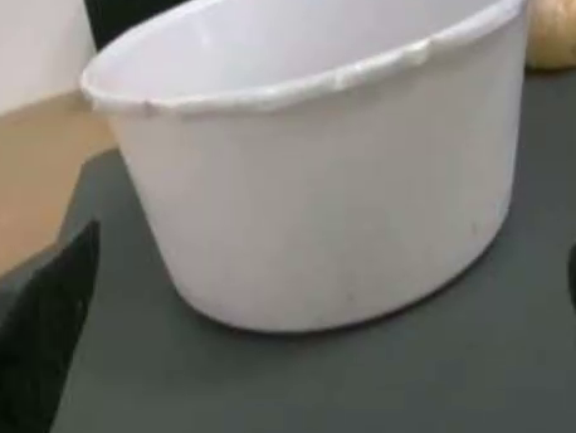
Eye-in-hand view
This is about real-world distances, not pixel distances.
### Now find how far point (302, 230) is from point (203, 300). Answer in a sentence.
The distance separating point (203, 300) and point (302, 230) is roughly 6.7cm.

### Which is at a greater distance from the camera, point (530, 228) or point (242, 385)? Answer in a sentence.
Between point (530, 228) and point (242, 385), the greater distance from the camera belongs to point (530, 228).

### Compare point (203, 300) with point (302, 230): which one is closer to the camera? Answer in a sentence.
The nearer to the camera, of point (203, 300) and point (302, 230), is point (302, 230).

### Tell me the distance from the camera to point (424, 287). Answer in a sentence.
In this image, the depth of point (424, 287) is roughly 26.0cm.

### Looking at this photo, what's the depth of point (269, 418)? Answer in a sentence.
The distance between the lens and point (269, 418) is 23.4cm.

### How far away does point (481, 233) sit from the point where this was shot? Answer in a sentence.
From the viewpoint of this photo, point (481, 233) is 27.0cm away.

